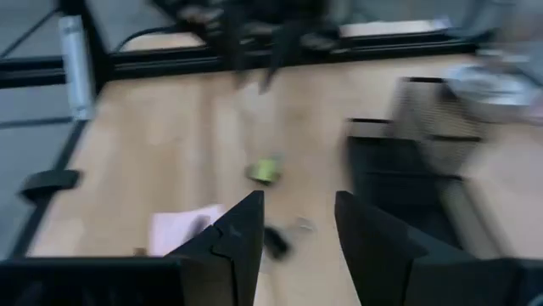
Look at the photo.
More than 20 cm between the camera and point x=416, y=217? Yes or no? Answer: yes
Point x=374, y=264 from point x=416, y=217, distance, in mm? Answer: Looks like 261 mm.
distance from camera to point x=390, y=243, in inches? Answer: Looks like 2.6 in.
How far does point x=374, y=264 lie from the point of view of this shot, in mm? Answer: I'd say 73 mm.
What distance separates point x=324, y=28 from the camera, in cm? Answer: Close to 30.1 cm.
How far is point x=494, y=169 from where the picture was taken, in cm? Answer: Somewhere near 35.2 cm.
